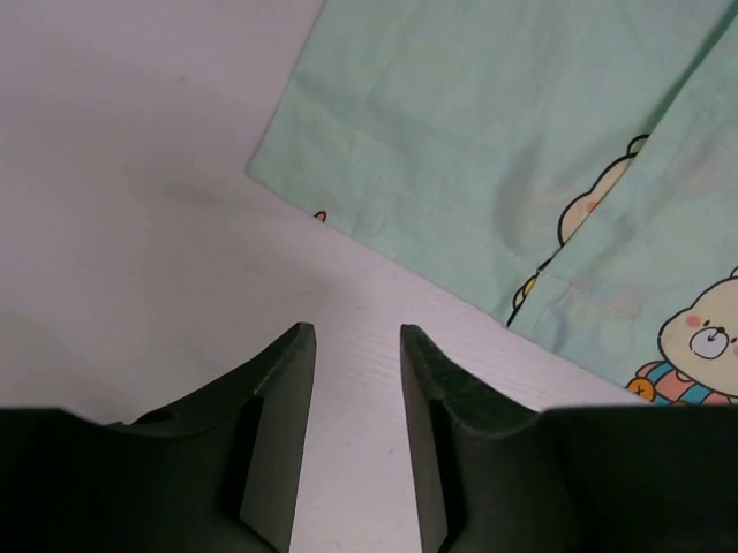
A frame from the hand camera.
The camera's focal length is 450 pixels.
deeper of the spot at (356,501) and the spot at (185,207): The spot at (356,501).
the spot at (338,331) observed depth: 20 cm.
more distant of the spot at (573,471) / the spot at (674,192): The spot at (674,192).
